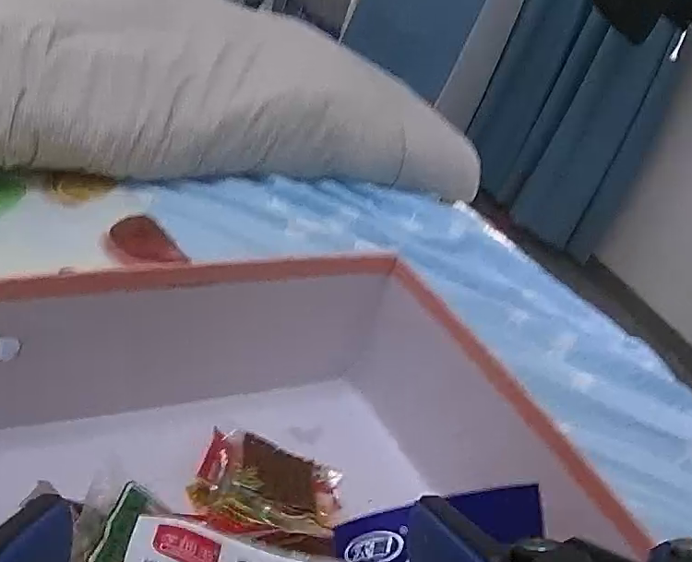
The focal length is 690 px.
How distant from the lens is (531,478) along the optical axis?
15.49 inches

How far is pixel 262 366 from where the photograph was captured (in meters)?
0.478

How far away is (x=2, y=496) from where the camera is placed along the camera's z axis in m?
0.347

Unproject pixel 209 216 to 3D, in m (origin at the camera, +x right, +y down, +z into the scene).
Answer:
(-0.133, -0.065, 0.674)

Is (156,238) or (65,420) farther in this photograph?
(156,238)

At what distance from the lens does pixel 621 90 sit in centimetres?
204.5

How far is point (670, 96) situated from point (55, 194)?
77.68 inches

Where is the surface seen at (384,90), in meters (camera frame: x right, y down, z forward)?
(0.054, -0.248, 0.883)

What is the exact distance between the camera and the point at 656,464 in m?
0.599

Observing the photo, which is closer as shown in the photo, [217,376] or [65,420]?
[65,420]

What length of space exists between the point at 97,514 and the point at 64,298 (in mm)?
120

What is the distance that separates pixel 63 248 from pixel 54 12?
11.53 inches

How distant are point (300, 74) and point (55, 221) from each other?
1.150 feet

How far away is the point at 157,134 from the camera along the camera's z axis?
66.1 centimetres

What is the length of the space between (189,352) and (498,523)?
0.222 m

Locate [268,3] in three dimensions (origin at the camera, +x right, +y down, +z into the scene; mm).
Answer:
(-195, -787, 1837)

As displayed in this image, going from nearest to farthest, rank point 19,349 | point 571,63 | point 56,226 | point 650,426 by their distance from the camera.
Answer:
point 19,349
point 56,226
point 650,426
point 571,63

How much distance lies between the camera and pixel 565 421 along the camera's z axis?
23.66 inches

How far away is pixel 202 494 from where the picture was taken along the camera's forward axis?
394 mm

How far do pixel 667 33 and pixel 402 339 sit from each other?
178.1cm

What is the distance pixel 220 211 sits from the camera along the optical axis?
0.683m

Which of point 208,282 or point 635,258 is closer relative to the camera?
point 208,282

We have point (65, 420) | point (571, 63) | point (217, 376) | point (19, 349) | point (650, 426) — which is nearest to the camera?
point (19, 349)
